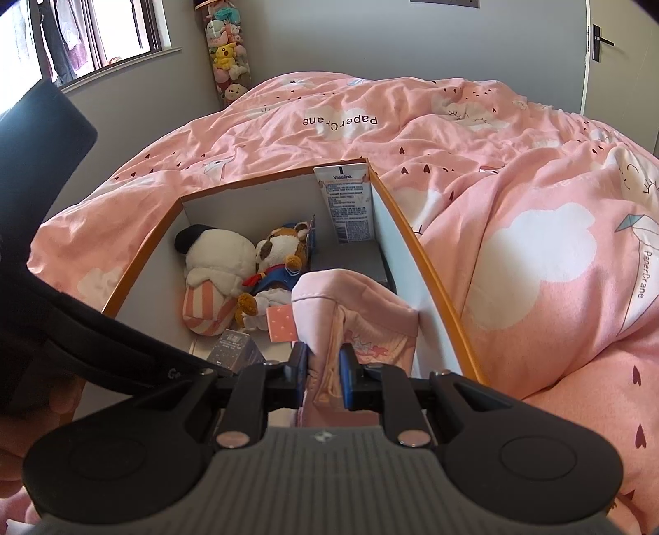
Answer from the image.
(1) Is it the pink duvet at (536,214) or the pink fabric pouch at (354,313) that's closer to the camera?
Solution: the pink fabric pouch
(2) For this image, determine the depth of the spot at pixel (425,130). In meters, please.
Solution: 0.579 m
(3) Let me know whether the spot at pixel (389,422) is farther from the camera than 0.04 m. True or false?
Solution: true
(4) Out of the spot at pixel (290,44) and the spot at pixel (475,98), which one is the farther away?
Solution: the spot at pixel (290,44)
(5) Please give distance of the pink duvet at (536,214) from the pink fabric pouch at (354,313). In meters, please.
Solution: 0.207 m
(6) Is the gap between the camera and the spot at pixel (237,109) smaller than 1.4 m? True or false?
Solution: true
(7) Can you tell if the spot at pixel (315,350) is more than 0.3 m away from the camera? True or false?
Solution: false
